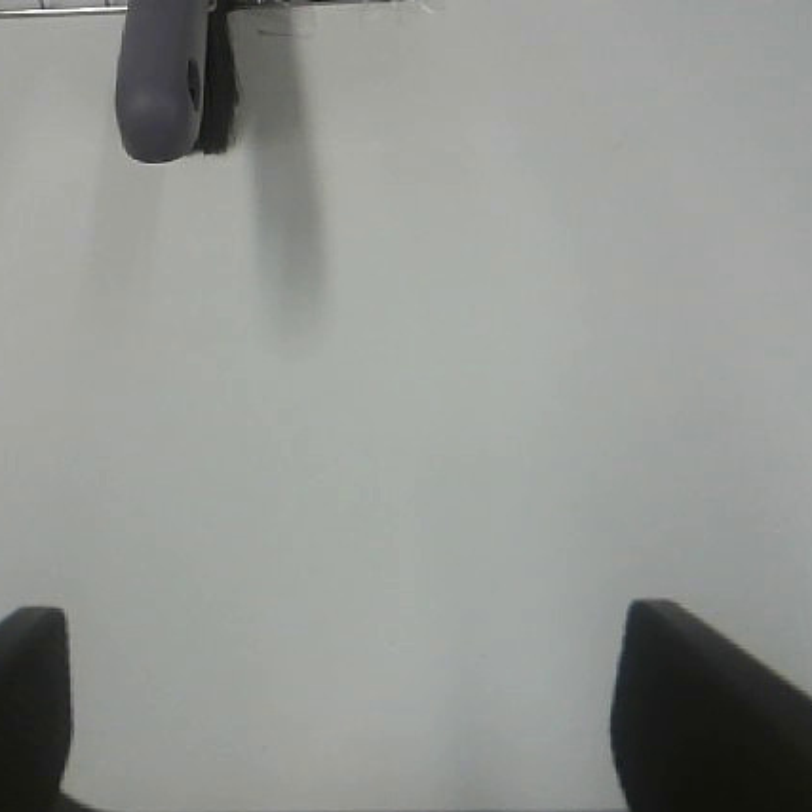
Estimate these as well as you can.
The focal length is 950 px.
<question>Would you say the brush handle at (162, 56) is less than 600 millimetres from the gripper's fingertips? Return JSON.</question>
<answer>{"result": true}</answer>
